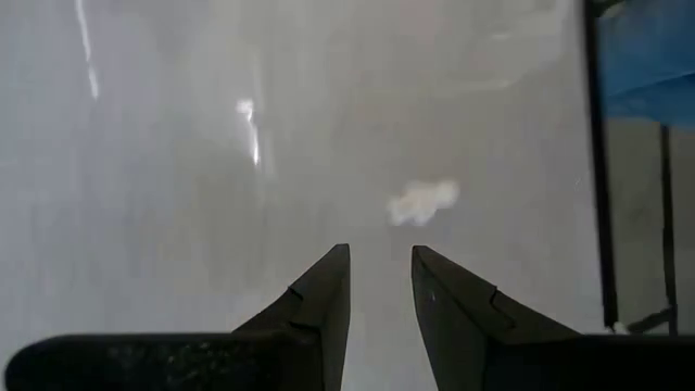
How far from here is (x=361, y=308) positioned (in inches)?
6.64

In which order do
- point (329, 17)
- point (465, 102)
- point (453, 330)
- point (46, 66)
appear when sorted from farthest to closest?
1. point (465, 102)
2. point (329, 17)
3. point (46, 66)
4. point (453, 330)

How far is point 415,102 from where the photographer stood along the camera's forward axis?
171 millimetres

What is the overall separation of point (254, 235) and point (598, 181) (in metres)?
0.22

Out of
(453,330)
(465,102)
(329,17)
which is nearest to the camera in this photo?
(453,330)

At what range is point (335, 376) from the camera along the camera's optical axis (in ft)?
0.24

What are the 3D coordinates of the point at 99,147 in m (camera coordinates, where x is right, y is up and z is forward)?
(-0.090, 0.019, 0.125)

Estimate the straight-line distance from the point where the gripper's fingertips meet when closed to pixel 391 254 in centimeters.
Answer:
6.4

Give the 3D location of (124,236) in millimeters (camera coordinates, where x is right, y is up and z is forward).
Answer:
(-85, -14, 130)

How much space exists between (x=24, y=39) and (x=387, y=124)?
0.448ft

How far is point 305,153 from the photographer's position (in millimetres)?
153

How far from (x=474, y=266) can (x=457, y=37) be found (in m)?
0.12

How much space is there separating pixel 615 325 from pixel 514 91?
0.18 m

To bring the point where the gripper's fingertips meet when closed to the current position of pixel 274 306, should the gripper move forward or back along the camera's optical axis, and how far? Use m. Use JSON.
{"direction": "back", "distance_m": 0.042}

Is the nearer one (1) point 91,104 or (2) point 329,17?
(1) point 91,104

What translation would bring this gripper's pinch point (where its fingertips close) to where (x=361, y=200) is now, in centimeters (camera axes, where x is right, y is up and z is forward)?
(-0.5, 1.9, 5.5)

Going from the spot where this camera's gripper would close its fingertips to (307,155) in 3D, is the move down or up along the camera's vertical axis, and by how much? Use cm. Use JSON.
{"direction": "up", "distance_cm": 3.8}

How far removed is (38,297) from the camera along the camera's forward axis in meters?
0.12

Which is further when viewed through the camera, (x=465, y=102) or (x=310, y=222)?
(x=465, y=102)

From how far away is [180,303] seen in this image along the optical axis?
13.9 cm

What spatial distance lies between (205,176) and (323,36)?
0.256 ft

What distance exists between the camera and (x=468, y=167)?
0.19 metres

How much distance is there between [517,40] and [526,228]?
10.6cm

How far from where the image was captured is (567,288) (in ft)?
0.72

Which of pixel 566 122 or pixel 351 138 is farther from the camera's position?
pixel 566 122

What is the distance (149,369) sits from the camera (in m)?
0.04

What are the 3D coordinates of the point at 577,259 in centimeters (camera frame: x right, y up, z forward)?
(14.4, -3.8, 22.2)
